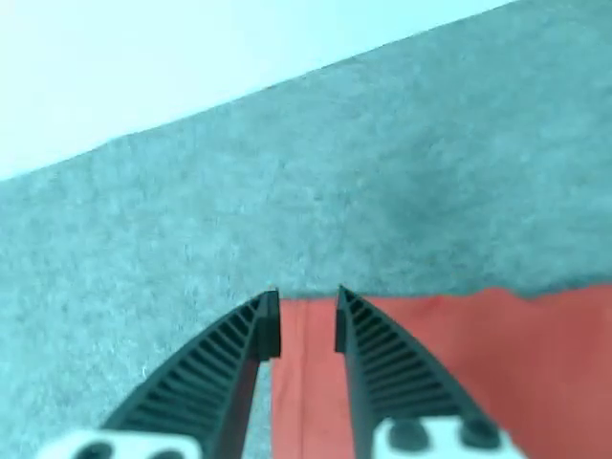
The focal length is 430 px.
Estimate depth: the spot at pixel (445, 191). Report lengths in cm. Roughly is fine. about 29 centimeters
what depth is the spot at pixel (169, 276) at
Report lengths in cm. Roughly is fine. about 31 centimeters
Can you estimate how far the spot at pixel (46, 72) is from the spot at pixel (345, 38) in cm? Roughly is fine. about 21 centimeters
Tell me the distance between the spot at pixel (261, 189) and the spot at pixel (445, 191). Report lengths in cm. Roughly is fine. about 13 centimeters
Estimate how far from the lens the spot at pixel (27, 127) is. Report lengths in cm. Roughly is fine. about 32 centimeters
